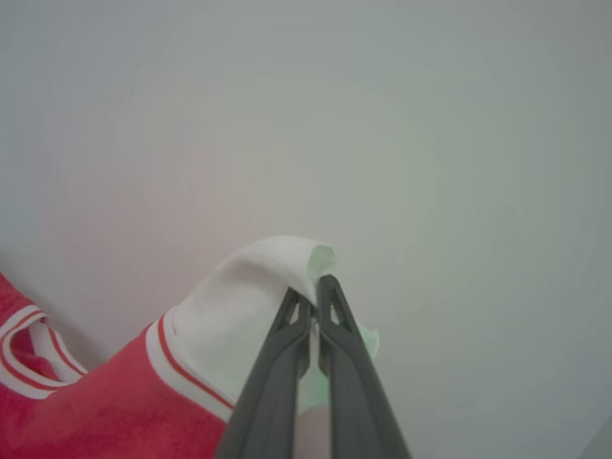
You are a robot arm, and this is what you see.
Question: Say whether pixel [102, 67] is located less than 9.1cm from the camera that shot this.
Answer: Nope.

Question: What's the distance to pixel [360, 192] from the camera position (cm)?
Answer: 20.1cm.

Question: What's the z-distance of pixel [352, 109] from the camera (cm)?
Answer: 18.9cm.

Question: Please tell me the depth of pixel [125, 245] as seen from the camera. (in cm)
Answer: 26.8cm.

